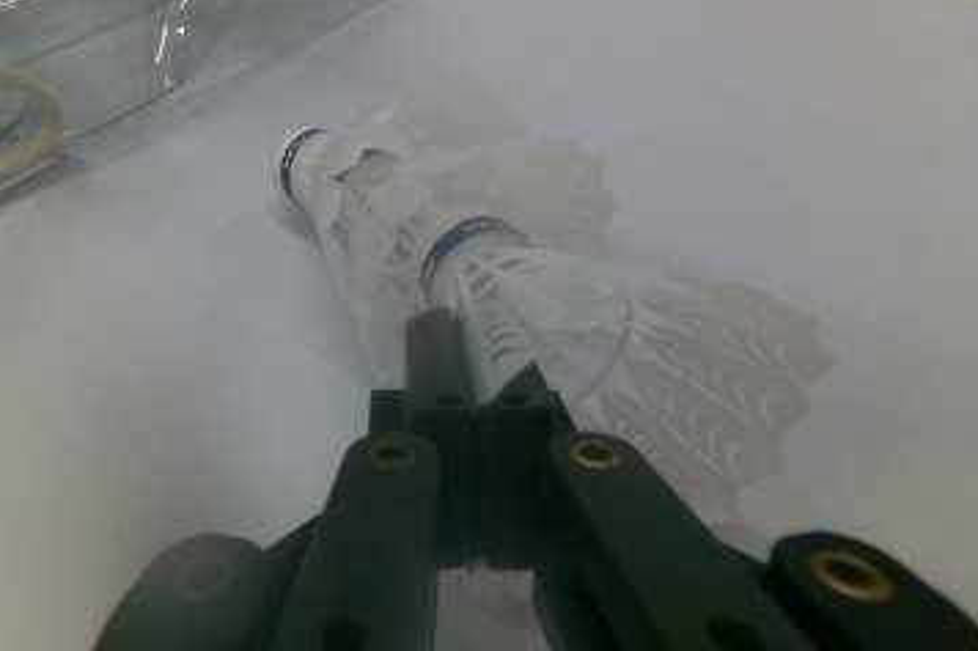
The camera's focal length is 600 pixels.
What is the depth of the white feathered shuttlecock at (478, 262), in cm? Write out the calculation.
Real size ≈ 14.9 cm
Opposite edges: (290, 136), (779, 463)
Size in the image = √((779 - 290)² + (463 - 136)²) = 588 px
Distance from the camera = focal length · real size / size in the image = 600 · 14.9 / 588 = 15.2 cm
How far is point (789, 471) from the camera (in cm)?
11.5
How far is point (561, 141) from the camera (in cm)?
20.1
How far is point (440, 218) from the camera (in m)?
0.136
